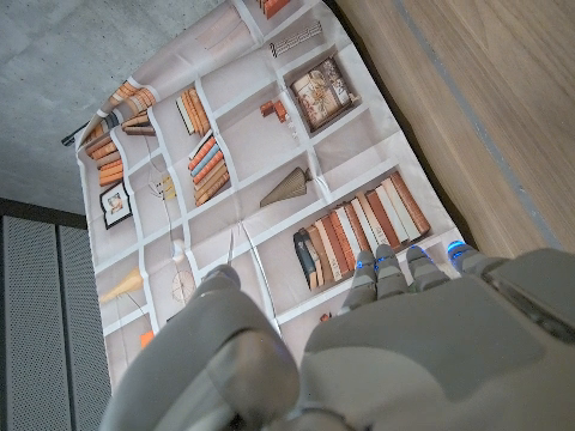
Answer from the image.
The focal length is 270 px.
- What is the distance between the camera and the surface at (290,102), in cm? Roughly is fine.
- Somewhere near 66 cm.
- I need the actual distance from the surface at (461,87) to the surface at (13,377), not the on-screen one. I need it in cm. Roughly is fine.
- Around 160 cm.
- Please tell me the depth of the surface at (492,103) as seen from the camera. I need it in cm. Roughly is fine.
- Somewhere near 23 cm.
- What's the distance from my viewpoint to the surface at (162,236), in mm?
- Close to 726 mm.
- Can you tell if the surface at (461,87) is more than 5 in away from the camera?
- Yes
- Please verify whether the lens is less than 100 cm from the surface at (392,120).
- Yes
